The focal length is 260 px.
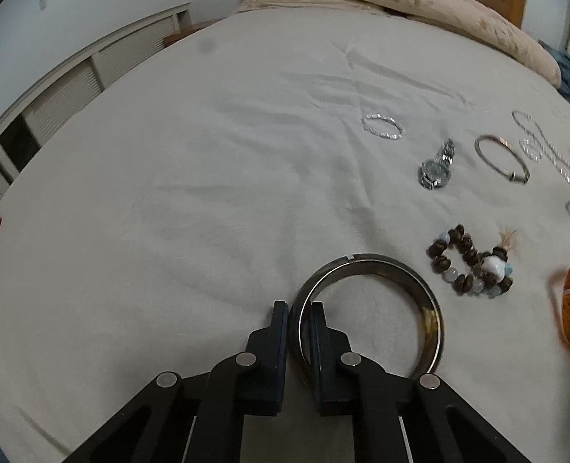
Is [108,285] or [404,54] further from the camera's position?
[404,54]

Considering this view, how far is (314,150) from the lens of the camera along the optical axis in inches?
7.66

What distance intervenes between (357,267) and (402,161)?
0.347ft

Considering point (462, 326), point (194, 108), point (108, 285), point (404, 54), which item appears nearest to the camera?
point (462, 326)

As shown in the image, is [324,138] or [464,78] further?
[464,78]

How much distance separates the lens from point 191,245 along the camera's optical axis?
15.2cm

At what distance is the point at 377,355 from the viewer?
106mm

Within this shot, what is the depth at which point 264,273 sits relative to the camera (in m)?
0.137

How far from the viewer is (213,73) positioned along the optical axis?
334 mm

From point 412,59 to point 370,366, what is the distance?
511mm

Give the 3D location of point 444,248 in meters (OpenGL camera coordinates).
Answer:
(0.096, -0.009, -0.133)

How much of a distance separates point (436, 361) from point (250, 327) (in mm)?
94

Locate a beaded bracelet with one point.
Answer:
(470,265)

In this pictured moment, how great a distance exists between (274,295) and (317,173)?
93 millimetres

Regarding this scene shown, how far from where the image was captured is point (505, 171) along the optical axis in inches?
6.91

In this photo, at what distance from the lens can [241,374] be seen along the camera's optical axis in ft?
0.220

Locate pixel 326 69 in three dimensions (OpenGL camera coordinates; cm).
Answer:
(5.4, 22.8, -30.4)

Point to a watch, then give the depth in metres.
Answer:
[435, 170], 0.175 metres

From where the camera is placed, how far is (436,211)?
6.01 inches

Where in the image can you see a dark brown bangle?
(429,317)
